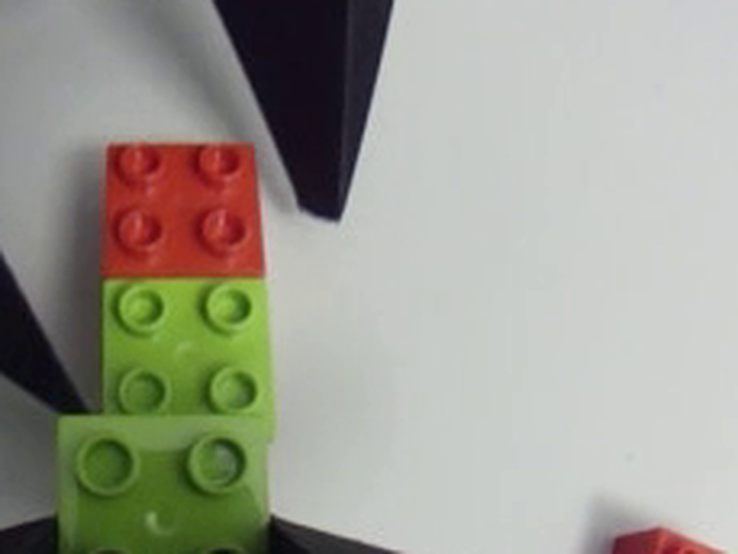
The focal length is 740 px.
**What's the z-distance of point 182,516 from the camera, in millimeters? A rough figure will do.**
98 mm

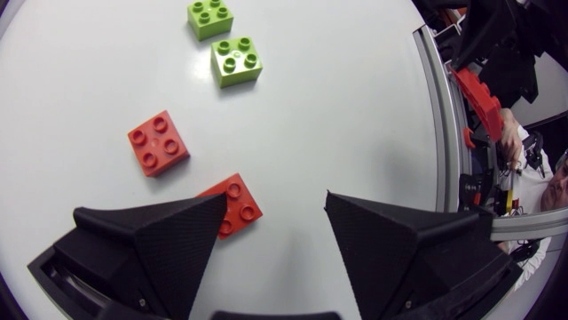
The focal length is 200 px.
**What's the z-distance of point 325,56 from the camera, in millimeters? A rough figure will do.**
184 mm

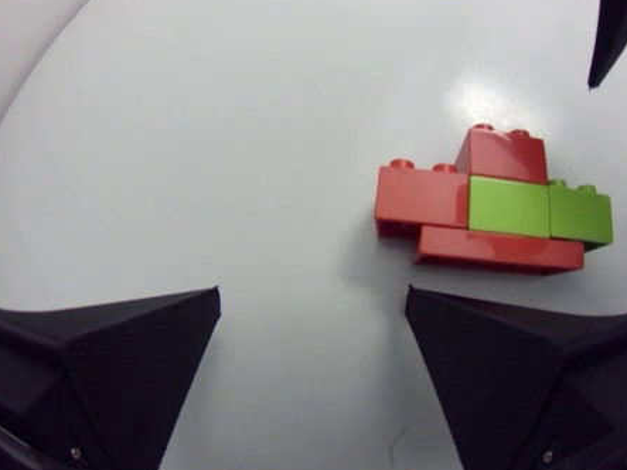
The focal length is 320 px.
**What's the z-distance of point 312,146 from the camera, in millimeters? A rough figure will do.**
146 mm

